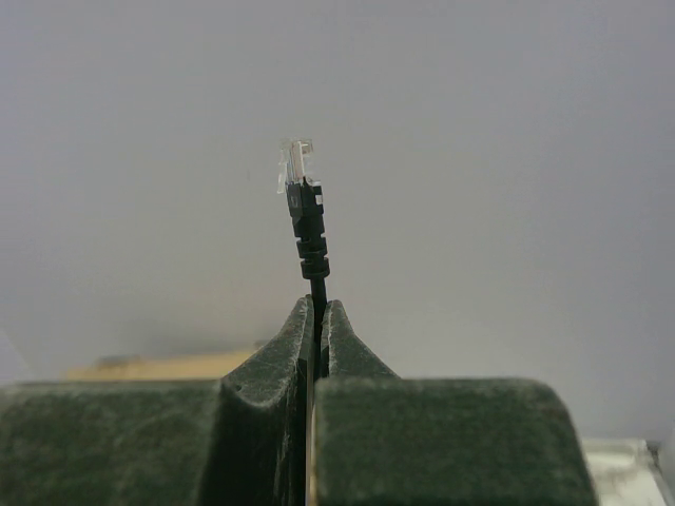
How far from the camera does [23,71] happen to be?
0.523m

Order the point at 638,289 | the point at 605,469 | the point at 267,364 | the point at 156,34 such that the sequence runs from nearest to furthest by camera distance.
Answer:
1. the point at 267,364
2. the point at 156,34
3. the point at 638,289
4. the point at 605,469

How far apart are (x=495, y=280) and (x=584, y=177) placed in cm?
17.0

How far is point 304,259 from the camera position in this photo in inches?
5.51

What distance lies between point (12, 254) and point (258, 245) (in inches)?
17.22

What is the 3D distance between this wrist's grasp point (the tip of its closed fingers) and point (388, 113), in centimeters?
39.2

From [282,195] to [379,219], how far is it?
13.5 centimetres

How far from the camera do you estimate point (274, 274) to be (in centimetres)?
62.6

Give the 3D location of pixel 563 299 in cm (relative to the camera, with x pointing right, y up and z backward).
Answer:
(30.7, -6.1, -56.6)

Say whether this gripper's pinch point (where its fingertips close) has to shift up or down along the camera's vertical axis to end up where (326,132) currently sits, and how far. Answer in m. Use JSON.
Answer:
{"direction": "up", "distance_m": 0.172}

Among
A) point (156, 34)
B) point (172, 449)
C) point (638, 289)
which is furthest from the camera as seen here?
point (638, 289)

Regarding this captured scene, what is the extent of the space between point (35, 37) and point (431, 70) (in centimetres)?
48.0

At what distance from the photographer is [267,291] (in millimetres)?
645

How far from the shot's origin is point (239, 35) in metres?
0.469

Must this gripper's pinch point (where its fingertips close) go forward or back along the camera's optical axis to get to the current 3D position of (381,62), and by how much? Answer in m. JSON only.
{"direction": "forward", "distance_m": 0.315}

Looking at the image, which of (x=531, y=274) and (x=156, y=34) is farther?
(x=531, y=274)

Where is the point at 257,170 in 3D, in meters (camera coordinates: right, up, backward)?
(-0.110, 0.113, -0.546)

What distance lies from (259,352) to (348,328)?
0.028 m

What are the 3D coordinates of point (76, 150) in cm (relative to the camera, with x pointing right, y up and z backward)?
(-36.8, 14.7, -57.0)

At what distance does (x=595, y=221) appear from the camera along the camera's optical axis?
1.677ft

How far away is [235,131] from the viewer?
52.5cm

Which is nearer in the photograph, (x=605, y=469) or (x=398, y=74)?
(x=398, y=74)

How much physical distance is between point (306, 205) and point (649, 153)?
500mm

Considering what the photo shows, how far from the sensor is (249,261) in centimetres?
62.1

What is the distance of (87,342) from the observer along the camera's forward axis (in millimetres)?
776

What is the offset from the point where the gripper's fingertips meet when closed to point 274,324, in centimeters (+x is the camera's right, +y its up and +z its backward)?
(-10.3, -9.2, -53.0)

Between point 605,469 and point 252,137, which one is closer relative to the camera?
point 252,137
